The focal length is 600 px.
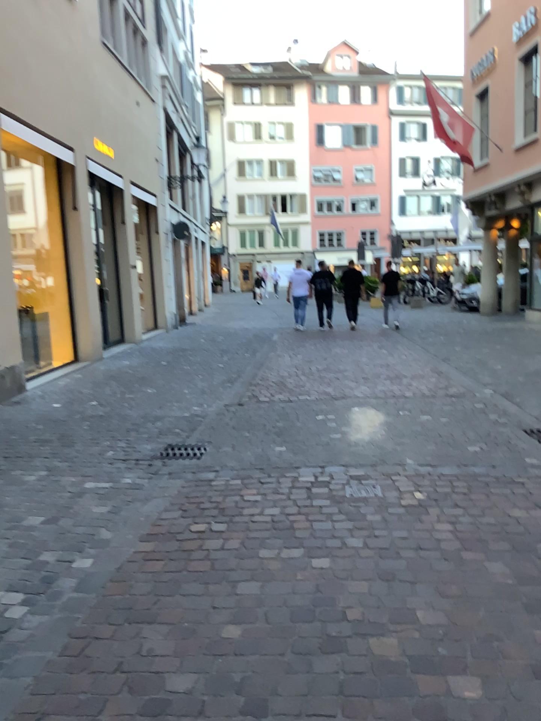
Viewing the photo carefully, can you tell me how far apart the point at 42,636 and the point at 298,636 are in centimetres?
99

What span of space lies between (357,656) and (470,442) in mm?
2890

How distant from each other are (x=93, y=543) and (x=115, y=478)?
3.61ft

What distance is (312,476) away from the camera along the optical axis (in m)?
4.06

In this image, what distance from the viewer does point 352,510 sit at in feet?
11.1

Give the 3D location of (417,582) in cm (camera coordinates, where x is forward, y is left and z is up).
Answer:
(254, -63, -98)

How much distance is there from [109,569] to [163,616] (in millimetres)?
569

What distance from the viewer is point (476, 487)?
3672 mm

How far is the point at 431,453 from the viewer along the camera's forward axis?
4.41 meters

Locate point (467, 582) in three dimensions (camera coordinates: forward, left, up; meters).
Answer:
(2.52, -0.84, -0.97)

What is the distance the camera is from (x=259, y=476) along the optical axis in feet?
13.6

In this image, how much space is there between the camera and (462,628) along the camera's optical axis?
7.22 feet

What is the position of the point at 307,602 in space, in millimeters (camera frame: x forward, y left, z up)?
(2430, -154, -1019)

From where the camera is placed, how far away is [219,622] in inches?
91.6

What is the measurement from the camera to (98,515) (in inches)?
140

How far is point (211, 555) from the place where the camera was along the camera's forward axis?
2924 millimetres
